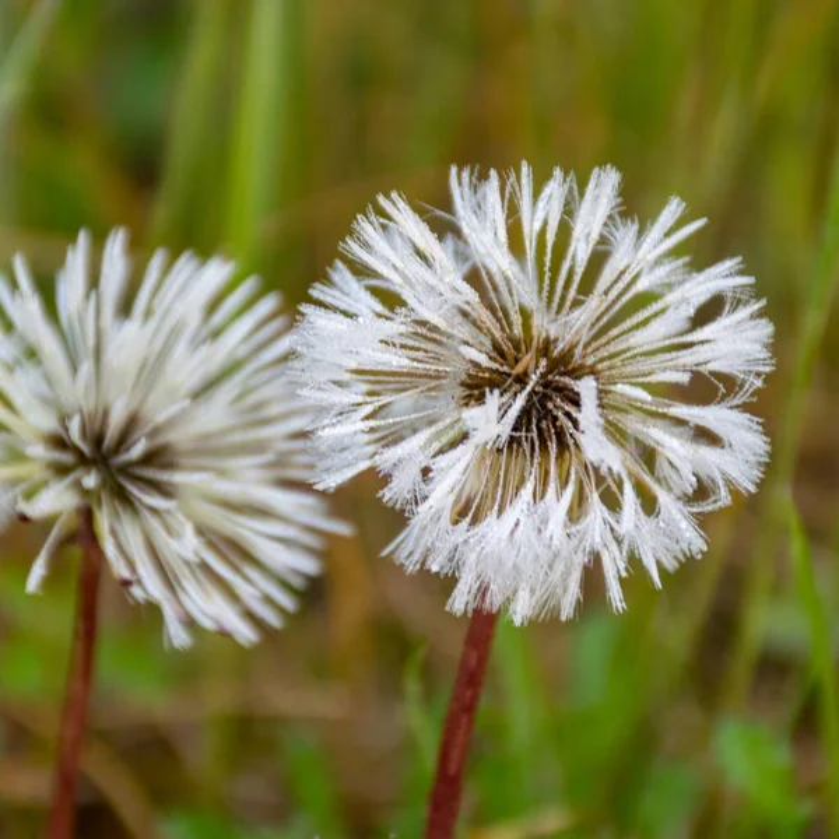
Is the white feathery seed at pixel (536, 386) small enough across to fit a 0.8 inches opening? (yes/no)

No.

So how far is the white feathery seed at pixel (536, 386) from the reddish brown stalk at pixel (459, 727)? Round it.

1 inch.

